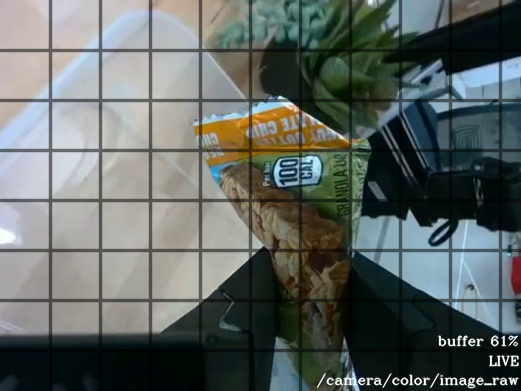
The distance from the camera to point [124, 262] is 207 mm.
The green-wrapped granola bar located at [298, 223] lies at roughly 78 mm from the camera.
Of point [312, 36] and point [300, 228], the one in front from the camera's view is point [300, 228].
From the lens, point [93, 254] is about 195 mm away.
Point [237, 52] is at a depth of 276 mm.
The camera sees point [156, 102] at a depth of 226 mm.
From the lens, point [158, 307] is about 221 mm away.
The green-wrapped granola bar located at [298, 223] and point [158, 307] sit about 172 mm from each other.
